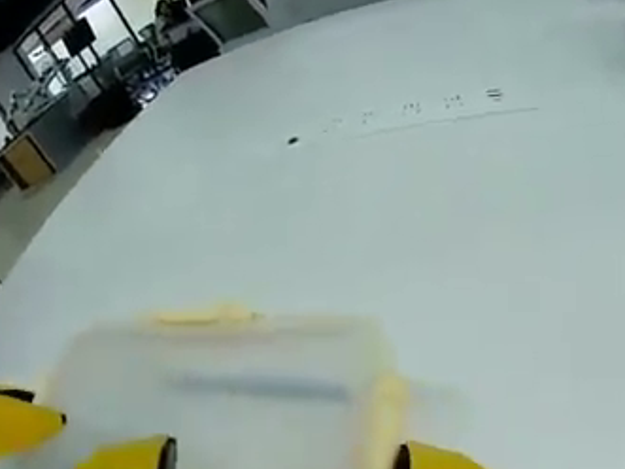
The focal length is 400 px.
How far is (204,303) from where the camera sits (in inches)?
11.12

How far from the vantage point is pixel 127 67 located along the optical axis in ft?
14.40

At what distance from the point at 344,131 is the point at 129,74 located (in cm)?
503.4

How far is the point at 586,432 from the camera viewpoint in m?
0.13

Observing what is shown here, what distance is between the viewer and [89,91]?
168.94 inches

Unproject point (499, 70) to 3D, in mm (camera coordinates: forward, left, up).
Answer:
(372, -205, 177)

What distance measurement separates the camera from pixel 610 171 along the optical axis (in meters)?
0.22

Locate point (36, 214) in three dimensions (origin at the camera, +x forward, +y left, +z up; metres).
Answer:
(3.256, 2.712, 0.228)

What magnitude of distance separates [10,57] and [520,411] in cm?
697.2

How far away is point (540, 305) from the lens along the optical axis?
18.2cm

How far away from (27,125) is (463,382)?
5.16 metres

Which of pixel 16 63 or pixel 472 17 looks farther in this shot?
pixel 16 63

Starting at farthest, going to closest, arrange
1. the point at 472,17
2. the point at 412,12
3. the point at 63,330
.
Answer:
the point at 412,12 → the point at 472,17 → the point at 63,330

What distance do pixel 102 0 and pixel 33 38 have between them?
4.301ft

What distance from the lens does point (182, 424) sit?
0.19 meters

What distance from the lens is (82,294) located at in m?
0.36

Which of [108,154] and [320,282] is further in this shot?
[108,154]

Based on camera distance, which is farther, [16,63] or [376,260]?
[16,63]

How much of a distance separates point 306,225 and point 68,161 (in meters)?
4.83

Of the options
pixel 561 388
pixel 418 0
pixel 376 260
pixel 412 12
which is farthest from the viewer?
pixel 418 0

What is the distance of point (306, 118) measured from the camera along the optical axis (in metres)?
0.45

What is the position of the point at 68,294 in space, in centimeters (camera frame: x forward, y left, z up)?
(37.9, 26.9, -6.5)

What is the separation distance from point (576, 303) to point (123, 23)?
19.832 ft
